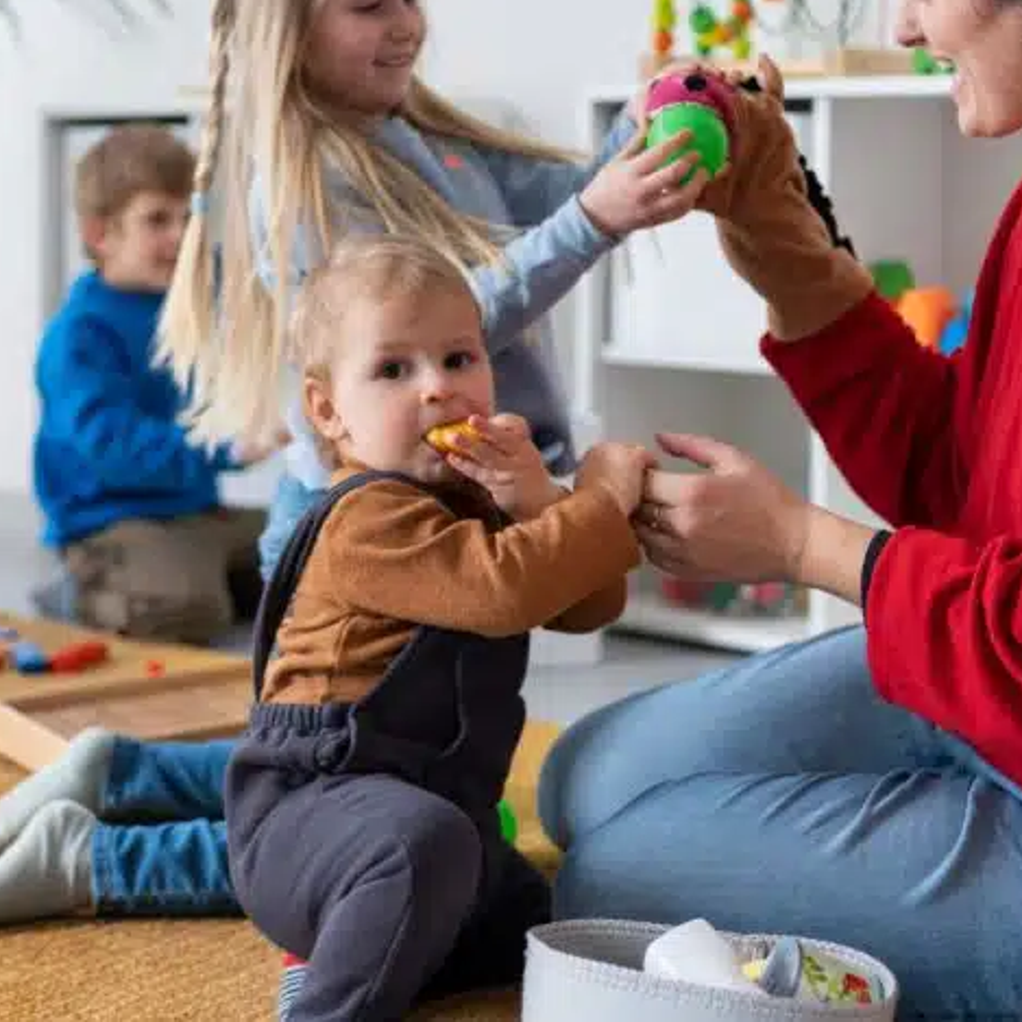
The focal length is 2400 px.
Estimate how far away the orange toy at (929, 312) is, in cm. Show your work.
Edge pixels: (947, 288), (915, 339)
Physical size ≈ 7.7 cm
Apparent size = √((947 − 915)² + (339 − 288)²) = 60 px
Depth = focal length × physical size ÷ apparent size = 2400 × 7.7 ÷ 60 = 308.0 cm
